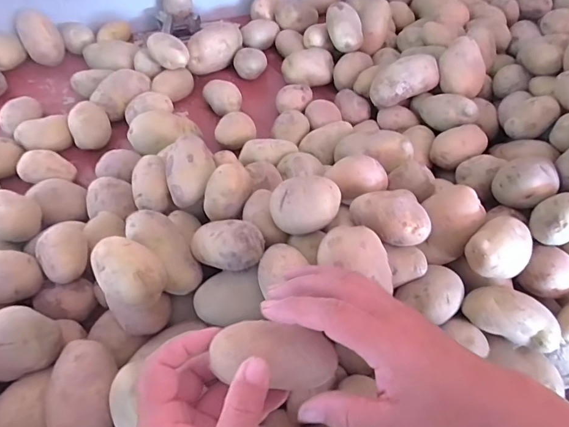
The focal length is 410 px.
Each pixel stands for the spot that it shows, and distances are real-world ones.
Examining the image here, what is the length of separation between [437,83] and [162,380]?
0.51 m

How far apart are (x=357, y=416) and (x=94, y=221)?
13.77 inches

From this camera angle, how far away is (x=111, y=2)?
700 mm

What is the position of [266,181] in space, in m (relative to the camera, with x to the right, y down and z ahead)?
(-0.018, -0.035, 0.444)

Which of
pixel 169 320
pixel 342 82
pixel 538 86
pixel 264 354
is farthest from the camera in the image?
pixel 342 82

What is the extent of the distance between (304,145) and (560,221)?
0.31 metres

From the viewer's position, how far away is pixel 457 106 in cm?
50.6

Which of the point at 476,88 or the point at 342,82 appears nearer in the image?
the point at 476,88

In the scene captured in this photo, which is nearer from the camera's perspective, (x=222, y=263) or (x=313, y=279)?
(x=313, y=279)

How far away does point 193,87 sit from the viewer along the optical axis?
65.3 centimetres

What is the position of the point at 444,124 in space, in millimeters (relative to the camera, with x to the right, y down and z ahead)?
(212, -118, 522)

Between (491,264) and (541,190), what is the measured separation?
0.365 ft

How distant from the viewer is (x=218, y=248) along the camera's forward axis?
35.6 centimetres

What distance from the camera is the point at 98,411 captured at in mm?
332

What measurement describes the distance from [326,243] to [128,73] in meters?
0.44

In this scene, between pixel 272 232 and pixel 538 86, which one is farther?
pixel 538 86

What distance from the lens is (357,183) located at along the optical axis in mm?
432

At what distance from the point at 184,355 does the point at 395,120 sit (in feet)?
1.40

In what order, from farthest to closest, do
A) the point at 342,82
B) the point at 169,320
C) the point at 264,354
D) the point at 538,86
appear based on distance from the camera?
1. the point at 342,82
2. the point at 538,86
3. the point at 169,320
4. the point at 264,354

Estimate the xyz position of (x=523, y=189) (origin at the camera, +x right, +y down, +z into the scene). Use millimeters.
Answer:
(243, -24, 393)

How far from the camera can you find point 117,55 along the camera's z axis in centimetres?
65.1

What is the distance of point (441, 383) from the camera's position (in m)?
0.23

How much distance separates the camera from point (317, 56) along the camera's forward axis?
2.077 ft
